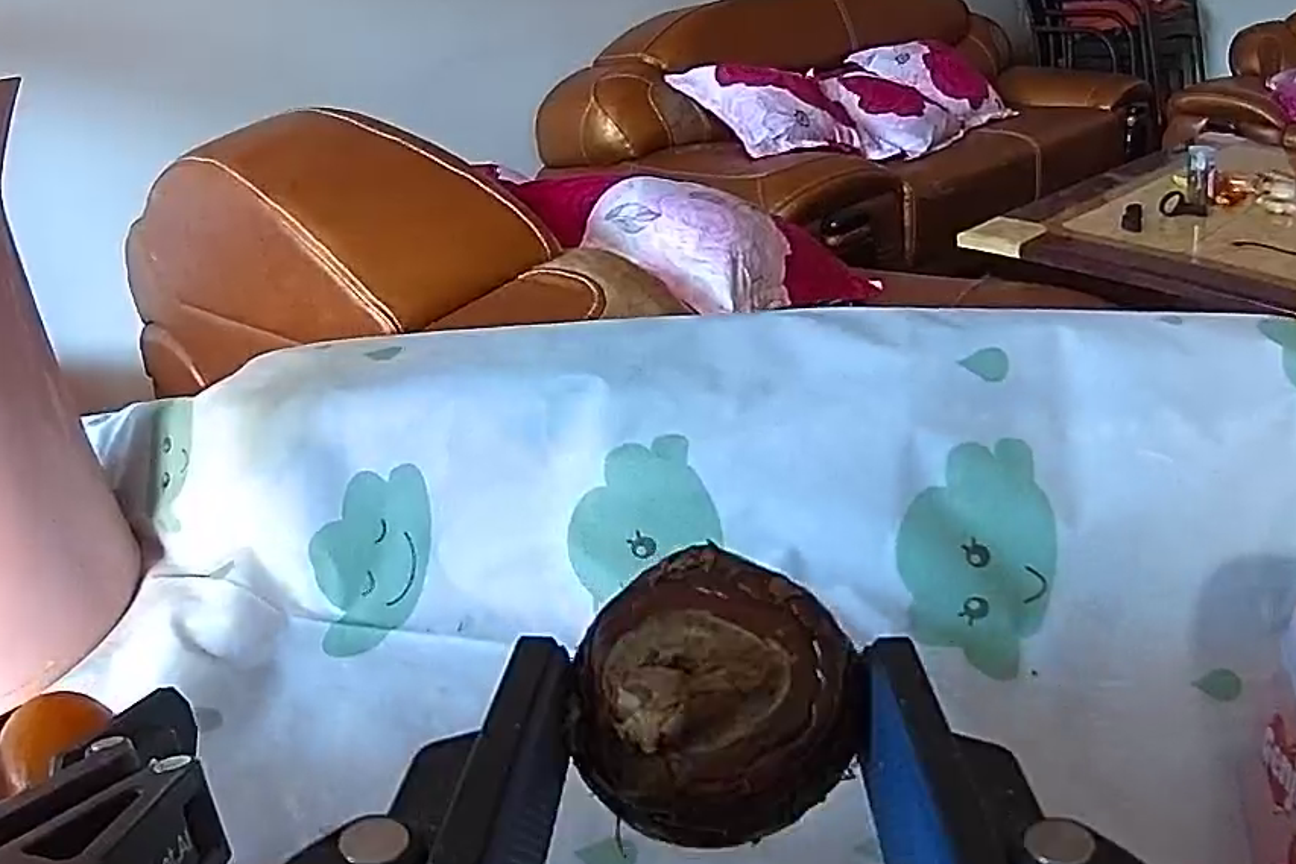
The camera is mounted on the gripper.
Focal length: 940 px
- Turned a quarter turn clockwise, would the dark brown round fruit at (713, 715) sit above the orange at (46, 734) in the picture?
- no
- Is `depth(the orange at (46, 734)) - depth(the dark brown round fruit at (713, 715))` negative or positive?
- positive
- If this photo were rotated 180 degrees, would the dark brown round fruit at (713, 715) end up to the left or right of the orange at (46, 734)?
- left
